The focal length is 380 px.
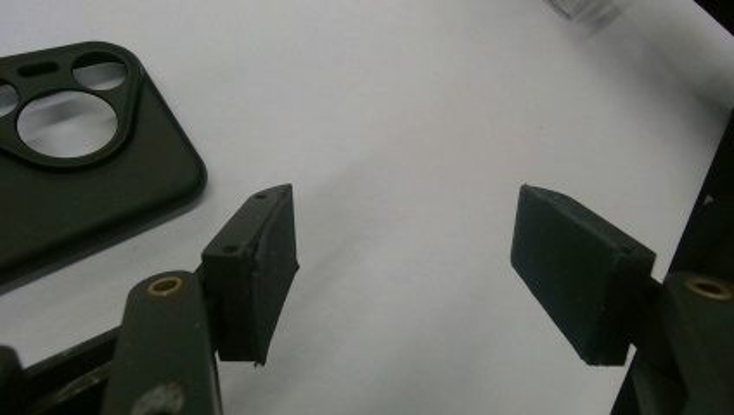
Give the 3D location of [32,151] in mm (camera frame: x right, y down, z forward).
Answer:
(-111, -19, 124)

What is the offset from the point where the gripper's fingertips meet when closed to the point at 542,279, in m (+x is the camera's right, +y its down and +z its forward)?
(0.035, 0.016, -0.016)

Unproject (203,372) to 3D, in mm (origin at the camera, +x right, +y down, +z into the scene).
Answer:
(-23, 23, 51)

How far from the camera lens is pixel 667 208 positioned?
0.254 m

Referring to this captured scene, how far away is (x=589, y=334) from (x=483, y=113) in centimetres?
17.5

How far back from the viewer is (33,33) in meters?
0.154

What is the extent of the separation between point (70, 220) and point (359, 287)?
10.5 centimetres

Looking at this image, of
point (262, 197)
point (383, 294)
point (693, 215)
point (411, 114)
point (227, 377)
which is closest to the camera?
point (262, 197)

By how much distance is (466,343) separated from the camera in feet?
0.539

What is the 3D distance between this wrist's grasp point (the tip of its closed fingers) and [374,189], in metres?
0.070

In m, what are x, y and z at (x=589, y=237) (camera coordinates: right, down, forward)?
(0.047, 0.006, 0.079)

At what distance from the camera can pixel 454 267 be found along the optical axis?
178 mm

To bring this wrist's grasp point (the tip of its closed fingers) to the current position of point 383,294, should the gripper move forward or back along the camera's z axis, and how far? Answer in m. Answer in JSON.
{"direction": "forward", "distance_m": 0.049}

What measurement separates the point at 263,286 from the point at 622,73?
349mm

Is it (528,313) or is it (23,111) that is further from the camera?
(528,313)

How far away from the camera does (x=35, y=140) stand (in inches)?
5.39

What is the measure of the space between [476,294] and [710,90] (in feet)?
1.148

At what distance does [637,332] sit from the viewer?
0.072 meters

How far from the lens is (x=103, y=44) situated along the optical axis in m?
0.149

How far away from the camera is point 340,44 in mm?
211

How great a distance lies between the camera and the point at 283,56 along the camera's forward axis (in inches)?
7.64

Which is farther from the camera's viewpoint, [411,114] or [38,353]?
[411,114]

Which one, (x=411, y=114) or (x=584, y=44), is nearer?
(x=411, y=114)

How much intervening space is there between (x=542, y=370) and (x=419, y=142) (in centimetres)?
12.6

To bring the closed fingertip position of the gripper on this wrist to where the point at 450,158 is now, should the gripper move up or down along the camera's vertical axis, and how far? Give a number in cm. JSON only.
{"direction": "up", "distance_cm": 2.9}

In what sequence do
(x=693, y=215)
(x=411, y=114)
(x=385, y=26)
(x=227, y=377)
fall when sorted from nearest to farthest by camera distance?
(x=227, y=377)
(x=411, y=114)
(x=385, y=26)
(x=693, y=215)

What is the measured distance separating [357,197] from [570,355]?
5.02 inches
